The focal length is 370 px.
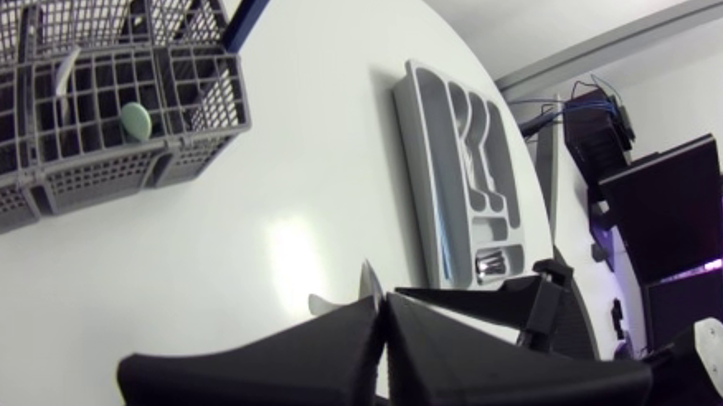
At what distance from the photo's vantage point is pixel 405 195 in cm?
53.0

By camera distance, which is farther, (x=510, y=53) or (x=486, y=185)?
(x=510, y=53)

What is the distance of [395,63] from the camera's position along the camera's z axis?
60.6cm

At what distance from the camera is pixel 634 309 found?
1545 mm

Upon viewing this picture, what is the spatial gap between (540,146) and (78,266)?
139.3 cm

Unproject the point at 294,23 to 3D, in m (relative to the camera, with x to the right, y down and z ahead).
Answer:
(-0.095, -0.248, 0.474)

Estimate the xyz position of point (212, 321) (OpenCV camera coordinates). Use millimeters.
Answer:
(-137, 106, 310)

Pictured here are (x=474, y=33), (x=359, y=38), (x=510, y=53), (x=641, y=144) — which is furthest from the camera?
(x=641, y=144)

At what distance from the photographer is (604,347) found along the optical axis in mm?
1067

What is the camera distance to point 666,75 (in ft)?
4.836

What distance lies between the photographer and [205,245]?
326 mm

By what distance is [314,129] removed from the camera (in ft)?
1.480

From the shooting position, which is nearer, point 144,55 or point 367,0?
point 144,55

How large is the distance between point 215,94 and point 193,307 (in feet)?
0.608

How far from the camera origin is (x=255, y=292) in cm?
34.7

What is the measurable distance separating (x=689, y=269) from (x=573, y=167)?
0.734 metres

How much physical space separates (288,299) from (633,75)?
2106 millimetres

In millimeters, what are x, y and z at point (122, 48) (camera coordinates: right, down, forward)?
(-159, -102, 196)

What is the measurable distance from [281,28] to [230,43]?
241mm

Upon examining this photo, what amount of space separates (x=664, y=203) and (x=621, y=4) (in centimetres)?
68.1

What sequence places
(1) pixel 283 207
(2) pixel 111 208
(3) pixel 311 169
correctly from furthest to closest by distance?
(3) pixel 311 169, (1) pixel 283 207, (2) pixel 111 208

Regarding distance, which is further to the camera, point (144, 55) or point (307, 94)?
point (307, 94)

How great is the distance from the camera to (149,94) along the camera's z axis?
0.690 ft
